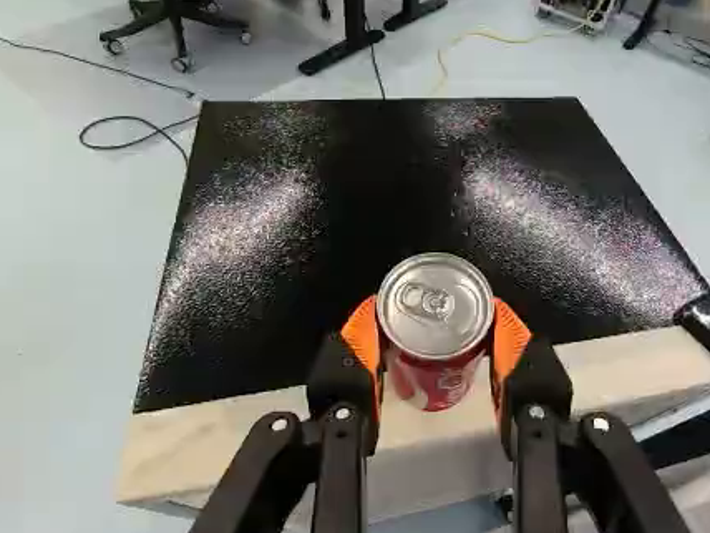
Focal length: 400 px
depth at the red can @ <433, 331>: 178 mm.
depth at pixel <284, 180>: 409 mm.
depth at pixel <619, 288>: 318 mm.
depth at pixel <390, 63>: 2040 mm.
depth at pixel <579, 176>: 401 mm.
